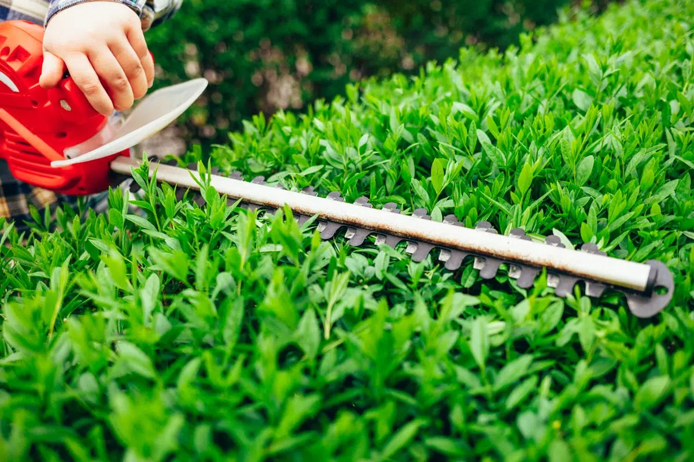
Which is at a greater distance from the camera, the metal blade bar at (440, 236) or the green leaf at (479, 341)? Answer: The metal blade bar sits farther back.
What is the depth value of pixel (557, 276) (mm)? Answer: I'd say 516 mm.
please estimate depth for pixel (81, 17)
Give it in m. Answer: That's 0.613 m.
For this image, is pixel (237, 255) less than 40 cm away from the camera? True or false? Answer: False.
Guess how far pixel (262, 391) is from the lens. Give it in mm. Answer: Roughly 419 mm.
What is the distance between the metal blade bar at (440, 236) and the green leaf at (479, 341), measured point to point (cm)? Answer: Estimated: 12.5 cm.
